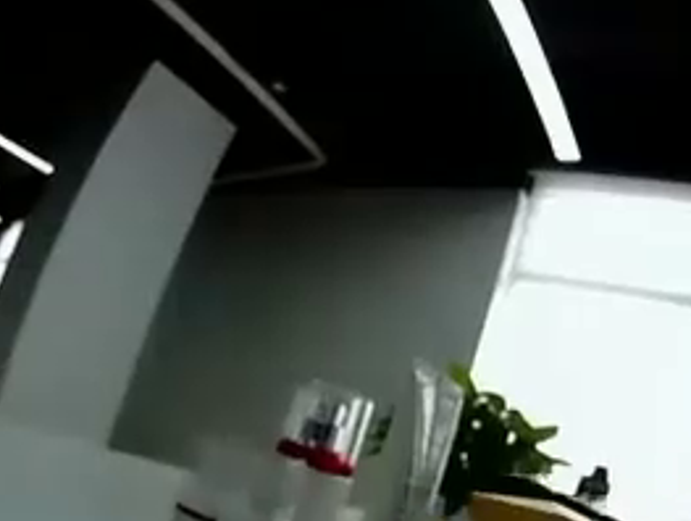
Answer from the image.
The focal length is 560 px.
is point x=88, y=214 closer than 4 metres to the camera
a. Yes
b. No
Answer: a.
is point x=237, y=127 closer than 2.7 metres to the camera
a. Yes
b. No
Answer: b.
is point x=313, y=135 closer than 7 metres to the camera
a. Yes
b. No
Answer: a.
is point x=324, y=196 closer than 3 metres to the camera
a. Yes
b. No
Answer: b.
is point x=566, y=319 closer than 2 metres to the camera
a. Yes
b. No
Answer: b.
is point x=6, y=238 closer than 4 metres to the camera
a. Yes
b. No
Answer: b.
